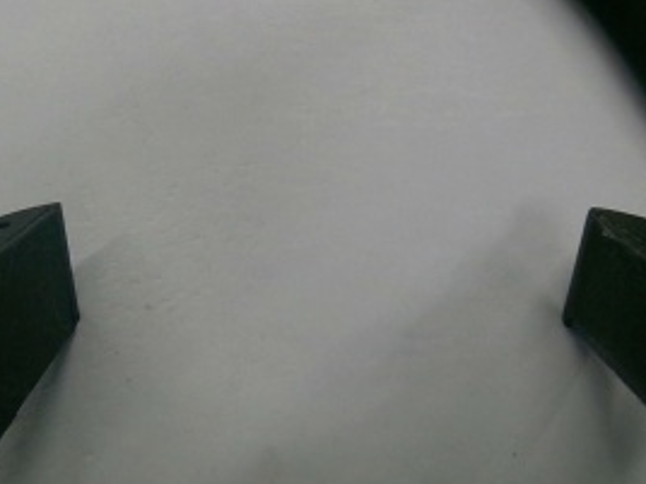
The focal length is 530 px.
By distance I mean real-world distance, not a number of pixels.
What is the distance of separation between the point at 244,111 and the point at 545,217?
6.8 cm

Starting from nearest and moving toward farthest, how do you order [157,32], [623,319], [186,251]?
1. [623,319]
2. [186,251]
3. [157,32]

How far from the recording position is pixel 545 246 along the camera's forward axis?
0.109m

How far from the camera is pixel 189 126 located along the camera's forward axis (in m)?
0.113

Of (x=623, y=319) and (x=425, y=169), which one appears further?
(x=425, y=169)

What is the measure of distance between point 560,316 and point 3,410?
0.096 metres

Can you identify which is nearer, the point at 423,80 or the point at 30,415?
the point at 30,415

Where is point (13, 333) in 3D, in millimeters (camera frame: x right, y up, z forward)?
(-42, -13, 69)

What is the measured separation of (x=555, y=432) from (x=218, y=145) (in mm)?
85

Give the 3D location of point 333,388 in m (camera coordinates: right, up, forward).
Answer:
(0.002, -0.026, 0.093)

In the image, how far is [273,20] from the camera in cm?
12.7

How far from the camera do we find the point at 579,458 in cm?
9.3

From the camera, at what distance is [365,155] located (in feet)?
0.374

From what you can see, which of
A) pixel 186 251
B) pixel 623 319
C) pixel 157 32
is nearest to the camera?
pixel 623 319

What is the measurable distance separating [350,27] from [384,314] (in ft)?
0.238

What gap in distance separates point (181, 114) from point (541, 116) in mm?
82

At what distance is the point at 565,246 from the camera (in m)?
0.110

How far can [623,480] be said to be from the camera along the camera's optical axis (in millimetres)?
92

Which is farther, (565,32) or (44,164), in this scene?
(565,32)

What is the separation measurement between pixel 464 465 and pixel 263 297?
4.5cm

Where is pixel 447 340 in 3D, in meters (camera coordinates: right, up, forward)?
(0.023, -0.018, 0.099)

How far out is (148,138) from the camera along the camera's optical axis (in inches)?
4.36

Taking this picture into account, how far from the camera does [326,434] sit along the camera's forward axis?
0.090 m
